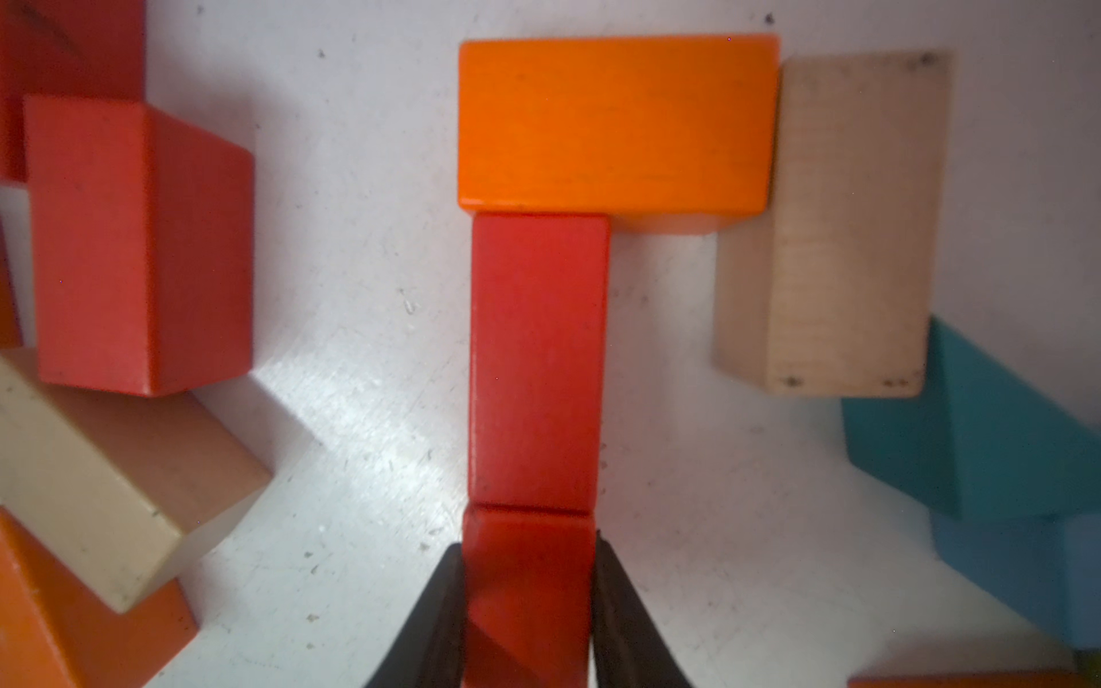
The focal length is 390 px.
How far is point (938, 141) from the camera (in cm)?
7.0
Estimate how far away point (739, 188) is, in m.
0.074
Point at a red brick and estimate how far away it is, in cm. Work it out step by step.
Location: (531, 595)
Edge pixels: (465, 596), (590, 603)
Size in the image = √((590 - 465)² + (603 - 596)²) = 125 px
Physical size ≈ 2.6 cm
Distance from the camera = focal length × physical size / size in the image = 390 × 2.6 / 125 = 8.1 cm
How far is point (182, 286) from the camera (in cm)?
9.3
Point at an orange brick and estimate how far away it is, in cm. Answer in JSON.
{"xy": [613, 120], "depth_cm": 7.3}
